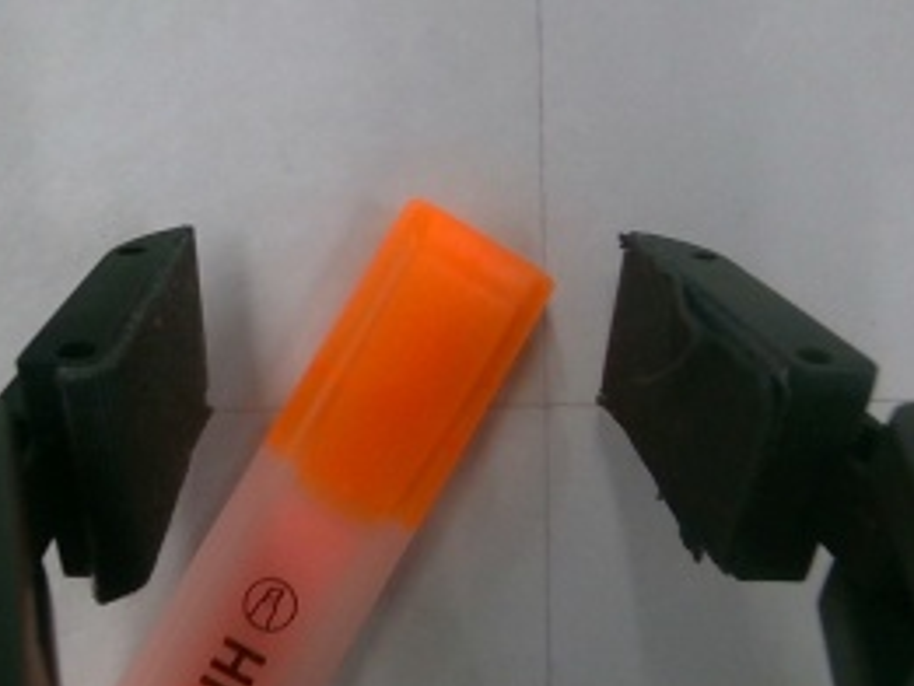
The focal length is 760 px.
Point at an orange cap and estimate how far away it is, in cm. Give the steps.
Location: (379, 418)
Edge pixels: (331, 499), (488, 238)
Size in pixels = sqrt((488 - 331)^2 + (499 - 238)^2) = 305 px
True size ≈ 4.0 cm
Distance from the camera = focal length * true size / size in pixels = 760 * 4.0 / 305 = 10.0 cm
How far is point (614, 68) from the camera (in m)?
0.114
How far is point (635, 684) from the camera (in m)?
0.115
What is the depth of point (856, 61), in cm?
11.6
